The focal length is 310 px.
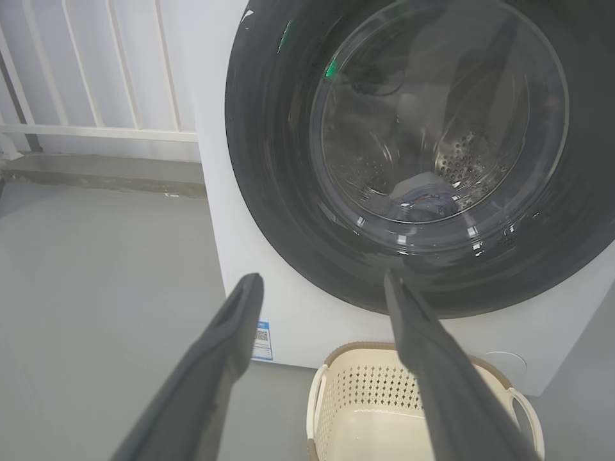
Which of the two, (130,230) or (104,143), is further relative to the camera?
(104,143)

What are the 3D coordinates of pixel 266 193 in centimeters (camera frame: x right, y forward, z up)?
(-5.0, 41.3, 4.7)

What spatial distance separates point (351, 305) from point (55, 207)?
1311 mm

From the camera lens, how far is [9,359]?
661mm

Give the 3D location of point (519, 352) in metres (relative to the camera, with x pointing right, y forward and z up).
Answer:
(0.360, 0.482, -0.207)

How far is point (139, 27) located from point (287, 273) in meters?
1.12

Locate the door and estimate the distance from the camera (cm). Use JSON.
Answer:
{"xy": [455, 153], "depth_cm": 37.8}

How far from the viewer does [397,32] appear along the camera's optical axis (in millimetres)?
330

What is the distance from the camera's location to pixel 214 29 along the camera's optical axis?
1.179 feet

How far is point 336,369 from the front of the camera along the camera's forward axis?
495 millimetres

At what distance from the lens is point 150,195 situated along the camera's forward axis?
1.37m

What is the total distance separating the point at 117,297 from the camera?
822 millimetres

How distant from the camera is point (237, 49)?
13.33 inches

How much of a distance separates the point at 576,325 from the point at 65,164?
1793 millimetres

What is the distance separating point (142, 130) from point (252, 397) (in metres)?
1.15

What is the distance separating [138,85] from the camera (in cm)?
122.0

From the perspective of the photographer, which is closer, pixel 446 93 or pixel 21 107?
pixel 446 93

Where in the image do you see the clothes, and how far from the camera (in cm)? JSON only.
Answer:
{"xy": [425, 196], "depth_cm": 41.7}
